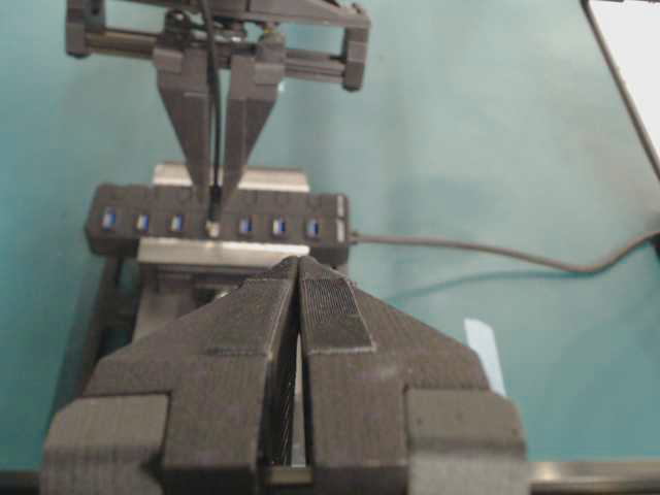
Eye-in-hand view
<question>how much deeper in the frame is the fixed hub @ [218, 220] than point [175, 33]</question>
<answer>3.1 inches</answer>
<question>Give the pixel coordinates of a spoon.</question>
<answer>can't see any spoon</answer>
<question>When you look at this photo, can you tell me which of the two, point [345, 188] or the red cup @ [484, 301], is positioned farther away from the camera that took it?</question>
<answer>no red cup in view</answer>
